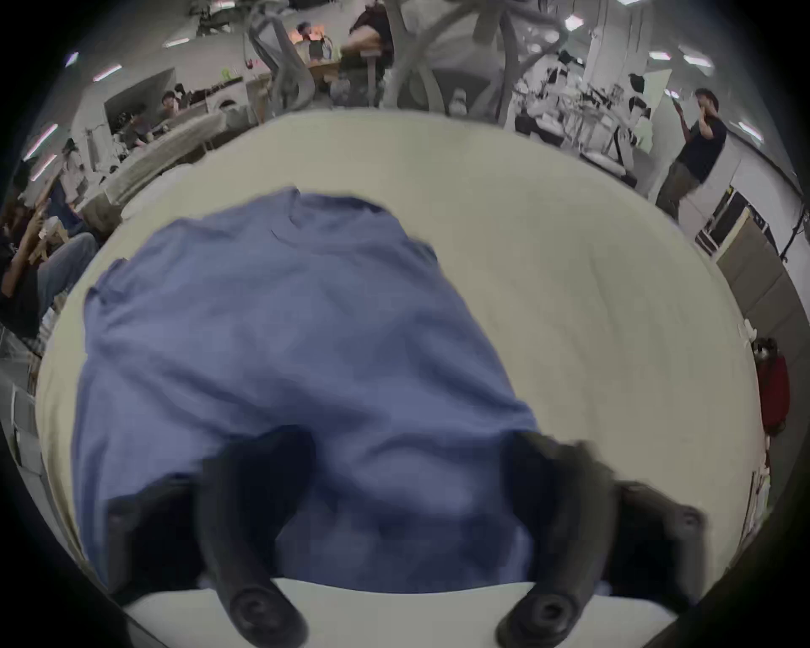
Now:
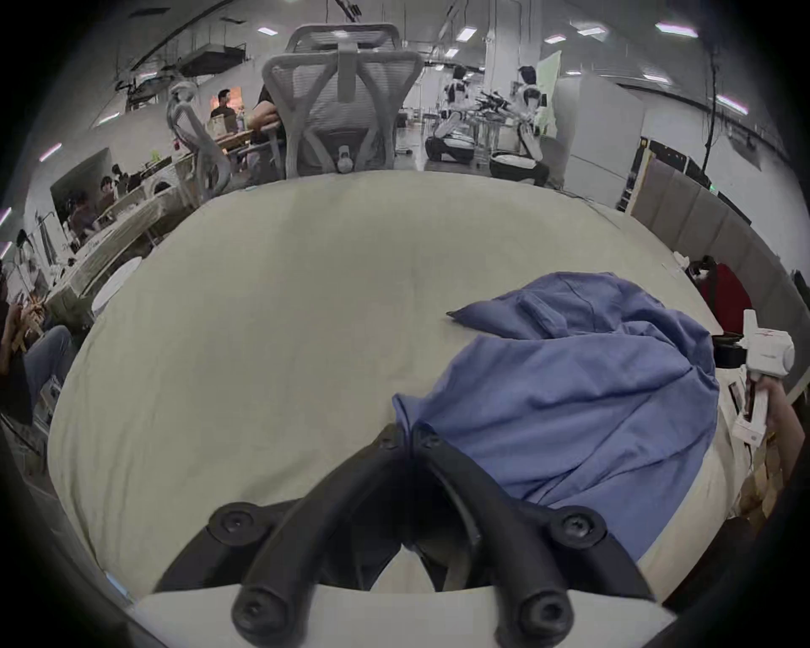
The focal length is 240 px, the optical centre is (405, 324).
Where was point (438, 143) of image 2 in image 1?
[530, 121]
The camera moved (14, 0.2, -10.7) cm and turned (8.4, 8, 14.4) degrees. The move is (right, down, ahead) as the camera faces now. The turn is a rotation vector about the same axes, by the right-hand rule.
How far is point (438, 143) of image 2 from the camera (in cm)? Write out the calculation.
Match in image 1: (530, 121)
Lens distortion: too large to triangulate
Estimated depth: about 270.1 cm
